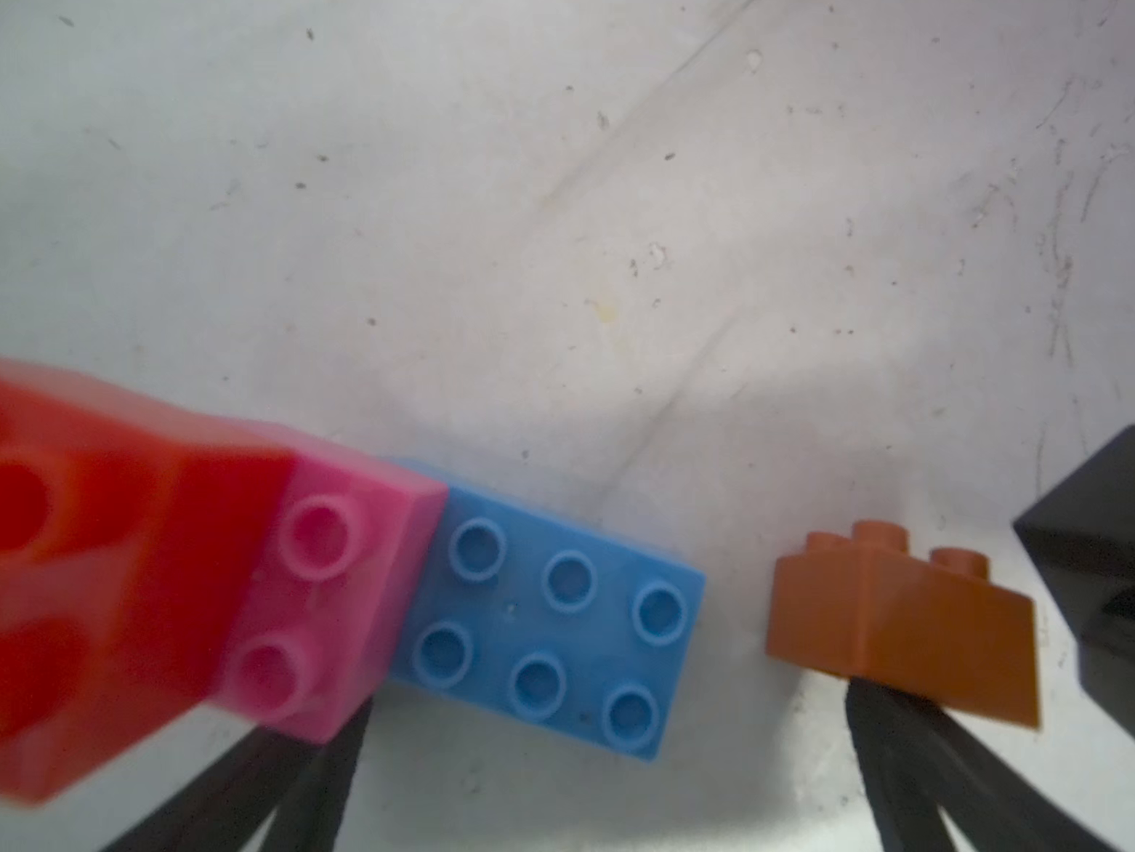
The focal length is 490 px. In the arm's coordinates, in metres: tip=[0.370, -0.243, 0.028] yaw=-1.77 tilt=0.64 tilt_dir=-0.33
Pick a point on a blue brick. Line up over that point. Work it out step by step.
Blue brick: pixel (550, 617)
Where the gripper would land: (614, 686)
Error right in the image ≈ -0.012 m
Error up in the image ≈ 0.016 m
Image right, in the arm's axes = (cos(yaw), sin(yaw)) = (cos(-1.77), sin(-1.77)) = (-0.198, -0.980)
Image up, in the arm's axes = (-sin(yaw), cos(yaw)) = (0.980, -0.198)
Move = error right · image right + error up · image up = -0.012 · (-0.198, -0.980) + 0.016 · (0.980, -0.198) = (0.018, 0.009) m
Target = tip + move = (0.370, -0.243) + (0.018, 0.009) = (0.388, -0.234) m
Length of the move = √(0.018² + 0.009²) = 0.02012 m
Lined up to begin with (within 0.02 m)? 0.02012 ≥ 0.02, so no
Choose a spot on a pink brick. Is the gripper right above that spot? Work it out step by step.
Pink brick: pixel (308, 653)
Where the gripper would land: (614, 686)
Error right in the image ≈ -0.039 m
Error up in the image ≈ 0.018 m
Image right, in the arm's axes = (cos(yaw), sin(yaw)) = (cos(-1.77), sin(-1.77)) = (-0.198, -0.980)
Image up, in the arm's axes = (-sin(yaw), cos(yaw)) = (0.980, -0.198)
Move = error right · image right + error up · image up = -0.039 · (-0.198, -0.980) + 0.018 · (0.980, -0.198) = (0.025, 0.035) m
Target = tip + move = (0.370, -0.243) + (0.025, 0.035) = (0.395, -0.208) m
Length of the move = √(0.025² + 0.035²) = 0.043 m
Lined up (within 0.02 m)? 0.043 ≥ 0.02, so no
